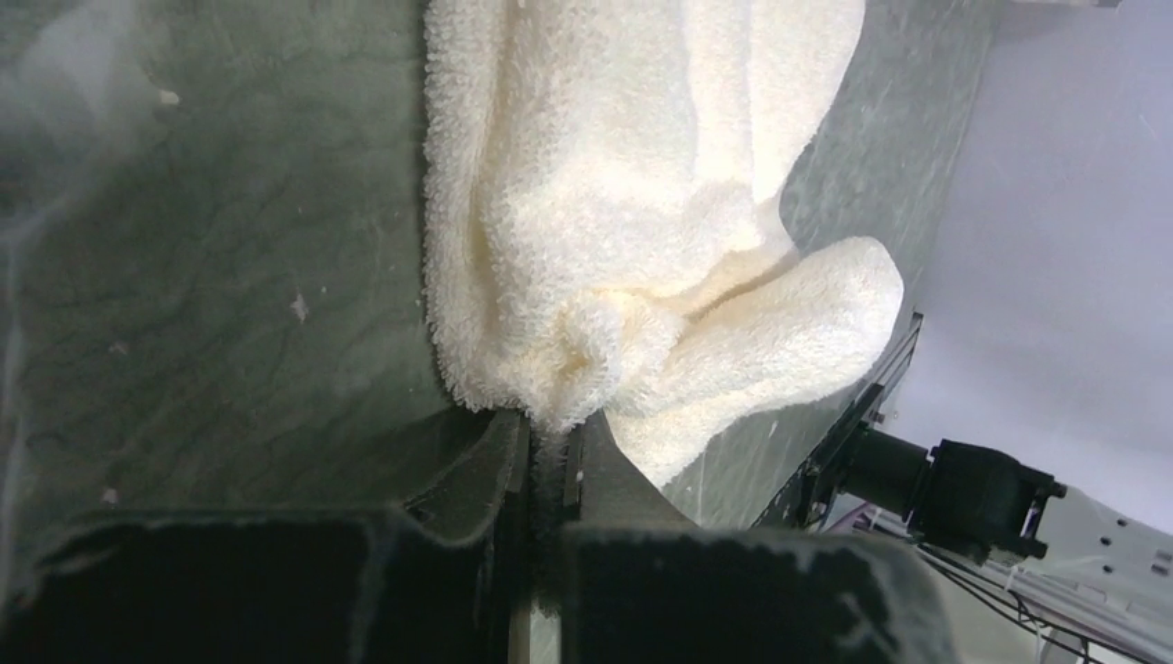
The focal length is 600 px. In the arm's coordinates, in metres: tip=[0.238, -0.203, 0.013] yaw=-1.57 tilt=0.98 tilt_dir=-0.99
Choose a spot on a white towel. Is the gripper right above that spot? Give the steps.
White towel: at (628, 300)
Going straight down, the gripper lands at: (525, 390)
Gap right in the image ≈ 0.010 m
Gap up in the image ≈ 0.028 m
Image right, in the arm's axes = (cos(yaw), sin(yaw)) = (cos(-1.57), sin(-1.57)) = (0.001, -1.000)
Image up, in the arm's axes = (-sin(yaw), cos(yaw)) = (1.000, 0.001)
Move = gap right × image right + gap up × image up = 0.010 × (0.001, -1.000) + 0.028 × (1.000, 0.001) = (0.028, -0.010) m
New position = tip + move = (0.238, -0.203) + (0.028, -0.010) = (0.266, -0.213) m
Distance to move = √(0.028² + (-0.010)²) = 0.030 m
Lined up (within 0.02 m)? 0.030 ≥ 0.02, so no
